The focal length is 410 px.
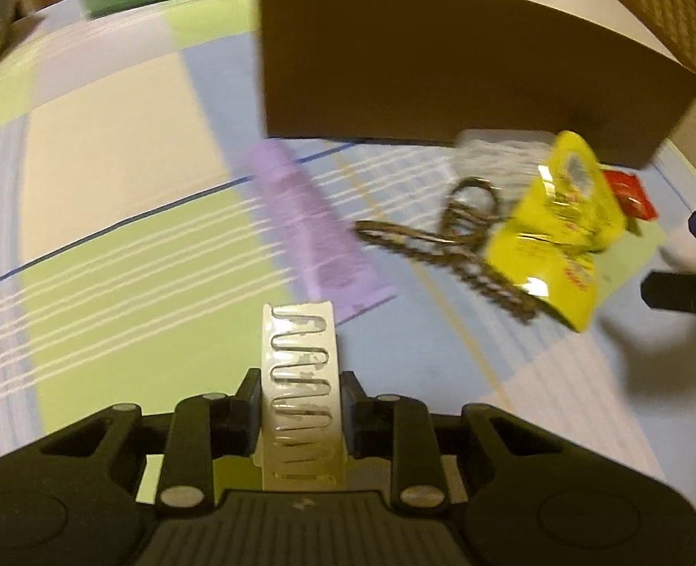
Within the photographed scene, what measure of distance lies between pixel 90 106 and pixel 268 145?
0.18m

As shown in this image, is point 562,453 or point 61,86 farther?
point 61,86

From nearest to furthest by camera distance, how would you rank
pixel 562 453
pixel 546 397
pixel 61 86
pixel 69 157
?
pixel 562 453 → pixel 546 397 → pixel 69 157 → pixel 61 86

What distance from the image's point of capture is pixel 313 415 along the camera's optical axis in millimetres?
133

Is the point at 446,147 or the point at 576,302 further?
the point at 446,147

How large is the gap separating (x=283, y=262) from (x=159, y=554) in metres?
0.18

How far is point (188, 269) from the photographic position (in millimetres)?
210

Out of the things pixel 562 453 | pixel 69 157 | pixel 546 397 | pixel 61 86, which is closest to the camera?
pixel 562 453

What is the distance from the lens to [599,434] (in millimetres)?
187

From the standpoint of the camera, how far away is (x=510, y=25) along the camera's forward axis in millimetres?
185

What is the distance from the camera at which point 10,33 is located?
0.30 metres

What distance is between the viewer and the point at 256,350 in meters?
0.19

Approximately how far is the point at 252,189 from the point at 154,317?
0.10 metres

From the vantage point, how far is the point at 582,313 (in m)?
0.21

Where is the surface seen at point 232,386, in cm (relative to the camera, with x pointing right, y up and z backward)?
(-5.4, -4.9, -18.5)

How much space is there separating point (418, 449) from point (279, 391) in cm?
6.8

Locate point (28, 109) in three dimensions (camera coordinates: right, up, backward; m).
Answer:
(-0.279, 0.157, -0.258)

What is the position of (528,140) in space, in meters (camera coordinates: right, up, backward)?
(0.129, 0.098, -0.256)

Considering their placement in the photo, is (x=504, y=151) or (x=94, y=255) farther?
(x=504, y=151)

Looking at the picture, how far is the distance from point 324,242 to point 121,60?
0.913 ft

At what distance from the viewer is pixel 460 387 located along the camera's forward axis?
0.20 meters

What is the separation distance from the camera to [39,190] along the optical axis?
22.1 cm

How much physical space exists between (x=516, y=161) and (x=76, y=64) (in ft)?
1.30
